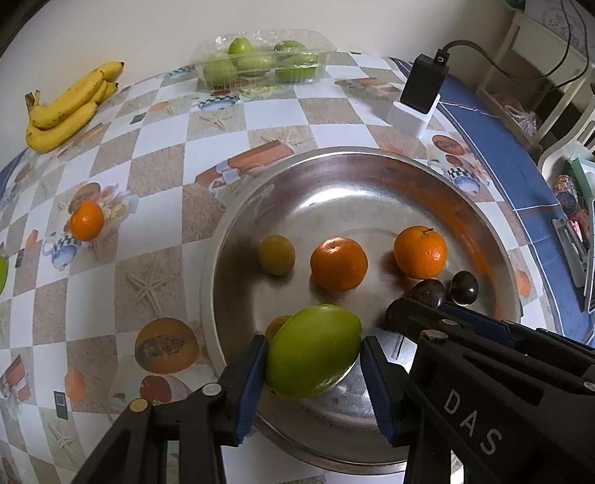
Question: Looking at this photo, would you say the small yellow-brown fruit at [277, 255] is nearer to the camera than the black charger at [425, 82]?
Answer: yes

Question: What is the depth value of pixel [427, 130] (centimeters)? Reply in plain English.
Answer: 28.4 cm or so.

Question: how far the wide steel bowl at [348, 178] from the checked tablecloth at [150, 165]
I need it in centimeters. Reply in plain English.
Answer: About 19.9 cm, straight-line.

Question: What's the camera's distance to the wide steel bowl at [348, 178] (centimeters)? Reply in plain English.
Answer: About 20.7 cm.

